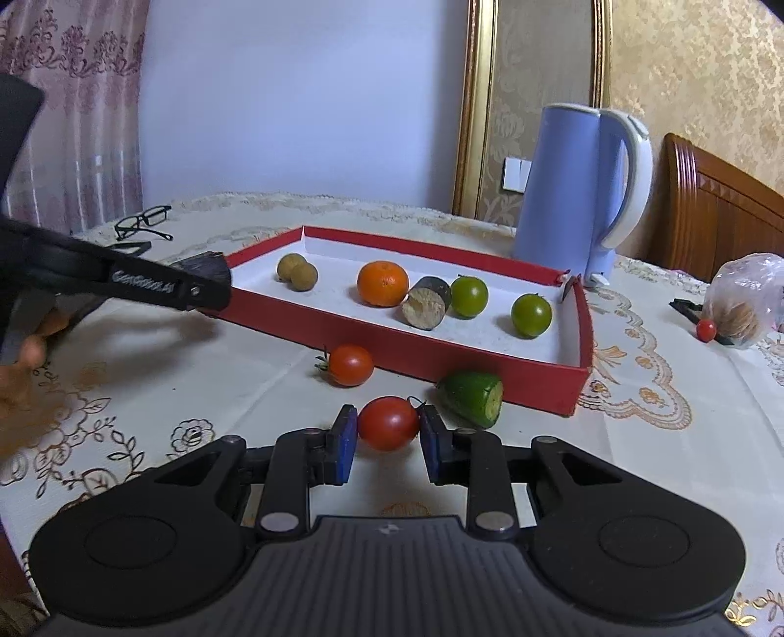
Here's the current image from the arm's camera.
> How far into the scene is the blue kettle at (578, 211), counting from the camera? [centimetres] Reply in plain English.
From the lens, the blue kettle at (578, 211) is about 38.9cm away.
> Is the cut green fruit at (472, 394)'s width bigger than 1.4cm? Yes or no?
yes
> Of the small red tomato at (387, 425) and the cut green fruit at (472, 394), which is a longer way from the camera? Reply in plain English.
Of the small red tomato at (387, 425) and the cut green fruit at (472, 394), the one sitting further away is the cut green fruit.
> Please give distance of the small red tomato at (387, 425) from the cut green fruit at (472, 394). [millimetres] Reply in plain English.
The small red tomato at (387, 425) and the cut green fruit at (472, 394) are 72mm apart.
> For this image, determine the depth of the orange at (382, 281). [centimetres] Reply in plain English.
In this image, the depth of the orange at (382, 281) is roughly 30.6cm.
